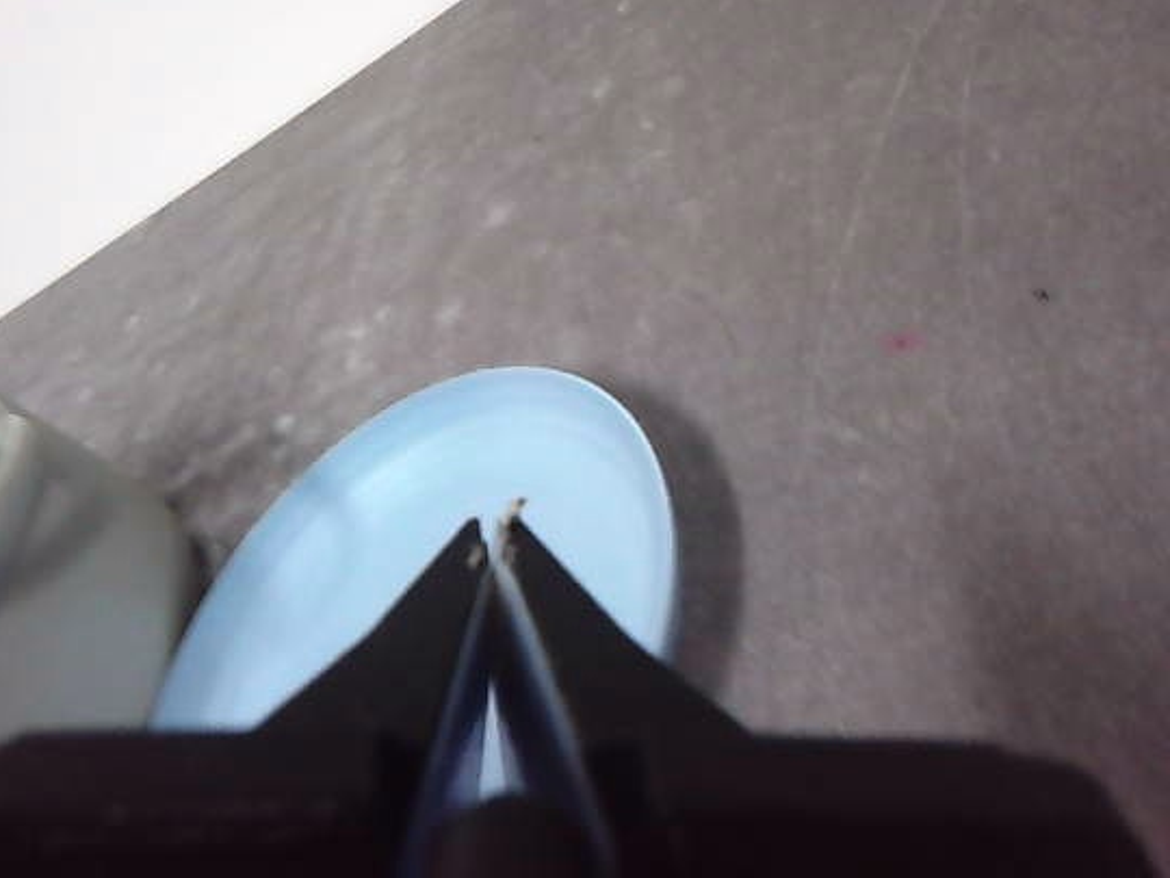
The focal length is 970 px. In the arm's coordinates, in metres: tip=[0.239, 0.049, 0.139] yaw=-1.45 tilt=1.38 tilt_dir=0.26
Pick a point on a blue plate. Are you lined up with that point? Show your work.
Blue plate: pixel (484, 439)
Spot straight below the gripper: below the picture
Gap right in the picture ≈ -0.075 m
Gap up in the picture ≈ 0.178 m
Picture right, in the arm's axes = (cos(yaw), sin(yaw)) = (cos(-1.45), sin(-1.45)) = (0.121, -0.993)
Picture up, in the arm's axes = (-sin(yaw), cos(yaw)) = (0.993, 0.121)
Move = gap right · picture right + gap up · picture up = -0.075 · (0.121, -0.993) + 0.178 · (0.993, 0.121) = (0.168, 0.096) m
Target = tip + move = (0.239, 0.049) + (0.168, 0.096) = (0.407, 0.145) m
Length of the move = √(0.168² + 0.096²) = 0.193 m
Lined up (within 0.02 m)? 0.193 ≥ 0.02, so no
